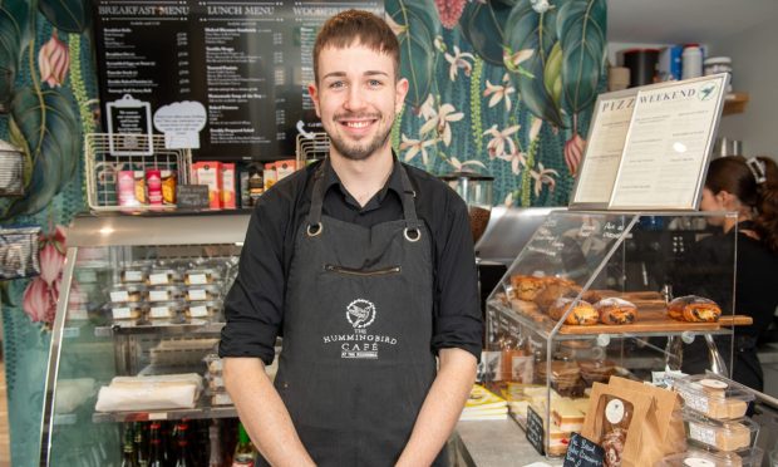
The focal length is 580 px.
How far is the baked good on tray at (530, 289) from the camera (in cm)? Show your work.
Endpoints: (510, 284), (545, 284)
True size: about 12.7 cm
Size in pixels = 545 - 510 = 35 px
Depth = focal length * true size / size in pixels = 580 * 12.7 / 35 = 210.5 cm
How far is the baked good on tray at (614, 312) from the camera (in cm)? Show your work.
Endpoints: (596, 308), (637, 308)
True size: about 12.5 cm
Size in pixels = 637 - 596 = 41 px
Depth = focal length * true size / size in pixels = 580 * 12.5 / 41 = 176.8 cm
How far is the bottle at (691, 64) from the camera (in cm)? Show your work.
Endpoints: (692, 44), (692, 78)
True size: about 23.3 cm
Size in pixels = 78 - 44 = 34 px
Depth = focal length * true size / size in pixels = 580 * 23.3 / 34 = 397.5 cm
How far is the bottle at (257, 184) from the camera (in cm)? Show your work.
Endpoints: (253, 164), (254, 204)
True size: about 19.6 cm
Size in pixels = sqrt((254 - 253)^2 + (204 - 164)^2) = 40 px
Depth = focal length * true size / size in pixels = 580 * 19.6 / 40 = 284.2 cm
